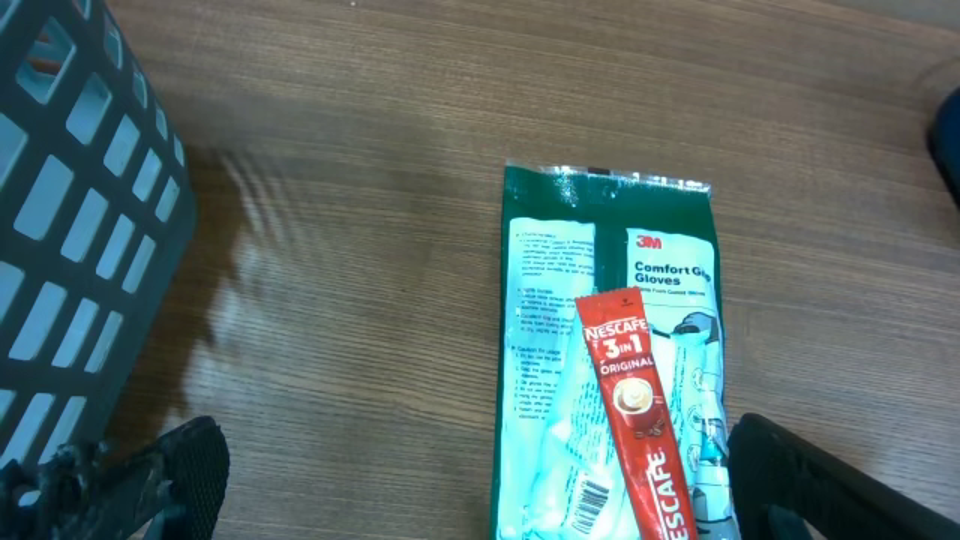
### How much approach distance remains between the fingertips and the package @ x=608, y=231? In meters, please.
Around 0.202 m.

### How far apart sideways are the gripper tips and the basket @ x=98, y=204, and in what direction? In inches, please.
Left by 5.6 in.

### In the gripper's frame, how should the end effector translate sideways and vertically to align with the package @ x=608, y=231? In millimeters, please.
Right by 76 mm / down by 35 mm.

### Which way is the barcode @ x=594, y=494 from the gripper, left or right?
Right.

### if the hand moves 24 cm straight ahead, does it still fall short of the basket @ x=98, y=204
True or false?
False.

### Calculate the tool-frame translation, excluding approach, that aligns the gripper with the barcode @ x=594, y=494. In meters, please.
Right by 0.052 m / down by 0.116 m.

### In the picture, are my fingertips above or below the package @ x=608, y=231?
Below.

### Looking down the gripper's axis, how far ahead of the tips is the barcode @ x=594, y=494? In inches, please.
Around 3.3 in.

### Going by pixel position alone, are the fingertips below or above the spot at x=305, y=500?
Above.

